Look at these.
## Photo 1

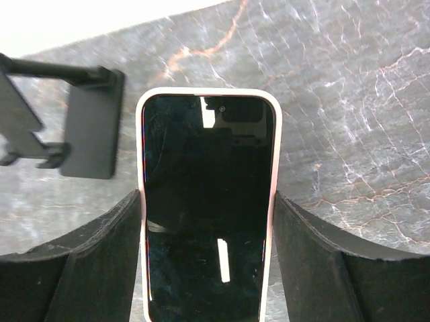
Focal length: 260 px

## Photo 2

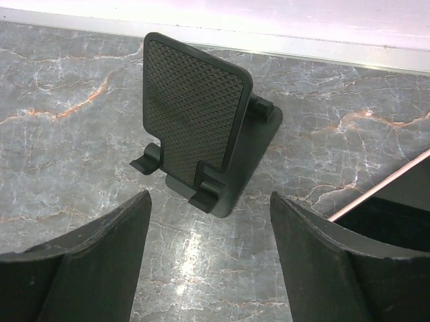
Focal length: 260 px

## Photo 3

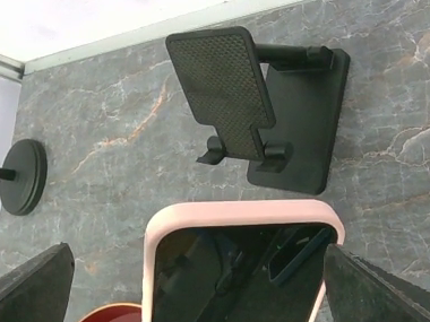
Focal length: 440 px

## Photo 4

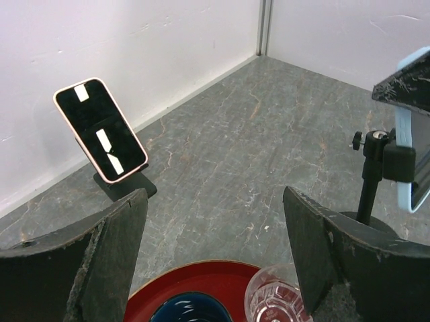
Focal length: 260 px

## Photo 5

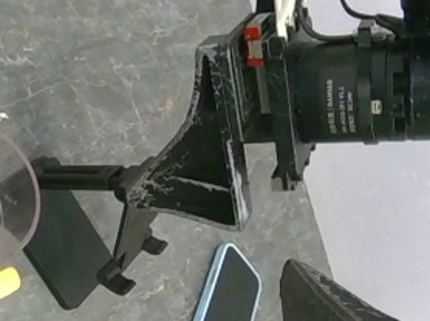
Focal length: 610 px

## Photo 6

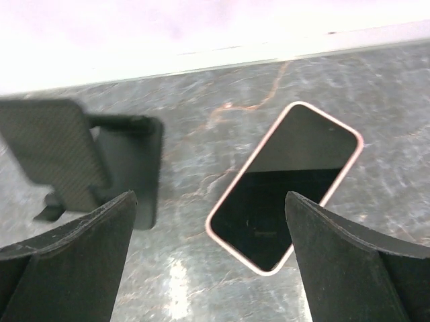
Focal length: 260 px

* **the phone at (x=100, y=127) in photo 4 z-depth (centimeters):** 39
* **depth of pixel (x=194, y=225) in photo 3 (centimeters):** 15
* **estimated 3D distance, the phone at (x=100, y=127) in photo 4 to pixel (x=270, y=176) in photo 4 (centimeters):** 30
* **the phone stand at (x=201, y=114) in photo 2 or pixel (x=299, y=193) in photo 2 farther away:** pixel (x=299, y=193) in photo 2
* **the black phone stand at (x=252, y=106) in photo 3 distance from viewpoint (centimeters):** 28
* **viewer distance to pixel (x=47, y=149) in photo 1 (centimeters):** 21
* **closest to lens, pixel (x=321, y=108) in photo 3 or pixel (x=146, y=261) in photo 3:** pixel (x=146, y=261) in photo 3
